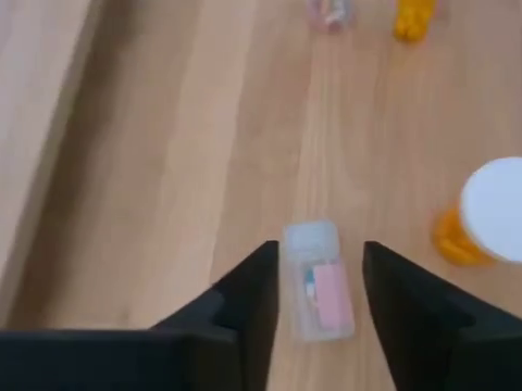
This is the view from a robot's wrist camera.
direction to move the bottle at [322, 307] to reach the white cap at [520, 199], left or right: right
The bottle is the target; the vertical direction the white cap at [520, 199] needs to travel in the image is down.
